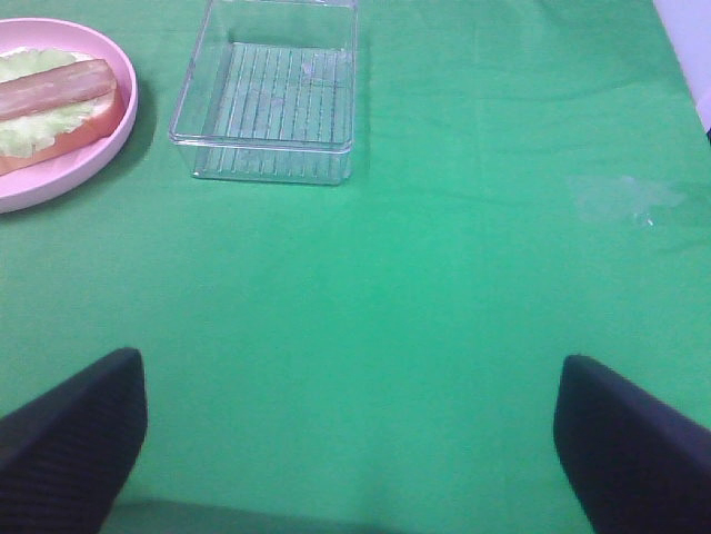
[request] As seen in the photo, which lies farther from the camera: the spot at pixel column 190, row 266 or the spot at pixel column 74, row 481?
[reply] That would be the spot at pixel column 190, row 266.
[request] If I'm looking through this camera, how far away is the spot at pixel column 557, row 151?
[reply] About 47 cm.
[request] Is the spot at pixel column 517, row 147 farther from the camera than the spot at pixel column 563, row 455? True or false?
[reply] true
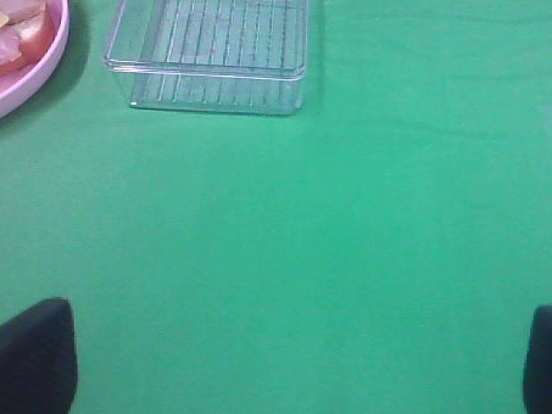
[request] As seen in the photo, which lies farther from the camera: the spot at pixel column 208, row 98 or the spot at pixel column 77, row 331?
[reply] That would be the spot at pixel column 208, row 98.
[request] If I'm looking through this camera, how far away is the spot at pixel column 148, row 38?
[reply] About 48 cm.
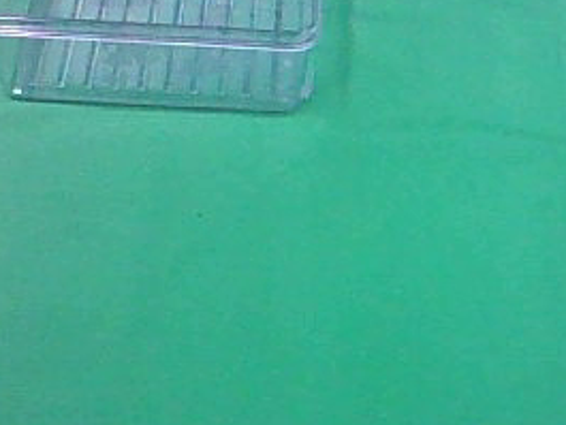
[request] If I'm looking through this camera, how far away is the spot at pixel column 259, row 58?
[reply] About 41 cm.
